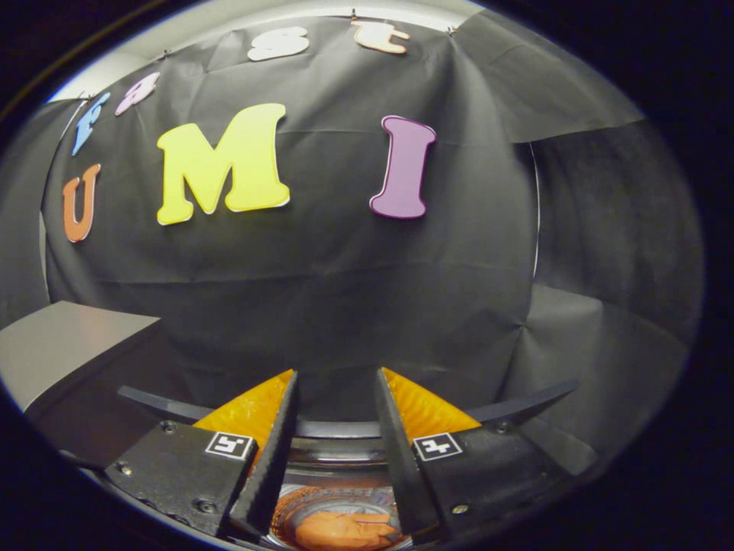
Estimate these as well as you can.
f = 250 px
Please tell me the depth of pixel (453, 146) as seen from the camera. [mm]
494 mm
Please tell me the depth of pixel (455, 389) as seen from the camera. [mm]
571 mm
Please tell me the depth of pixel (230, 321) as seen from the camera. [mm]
511 mm
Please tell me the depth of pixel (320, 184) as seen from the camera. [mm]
481 mm
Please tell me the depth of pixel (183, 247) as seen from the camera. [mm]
457 mm
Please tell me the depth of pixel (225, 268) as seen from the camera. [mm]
485 mm
